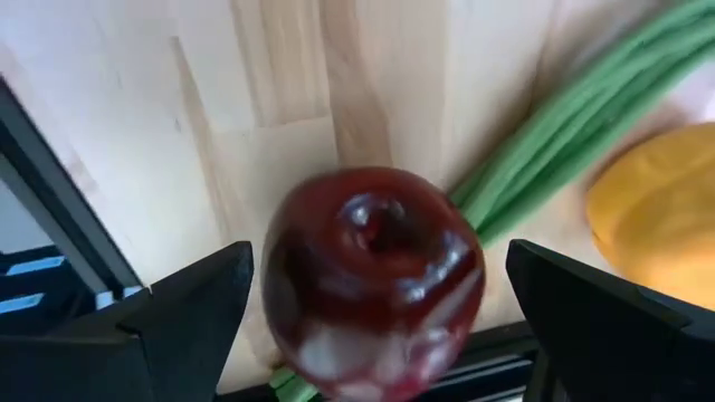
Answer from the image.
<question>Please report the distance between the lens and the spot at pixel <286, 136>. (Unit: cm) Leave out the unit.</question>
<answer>13.7</answer>
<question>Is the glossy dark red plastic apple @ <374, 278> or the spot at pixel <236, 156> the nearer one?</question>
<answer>glossy dark red plastic apple @ <374, 278></answer>
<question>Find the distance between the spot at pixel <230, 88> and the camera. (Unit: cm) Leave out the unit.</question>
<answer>12.3</answer>
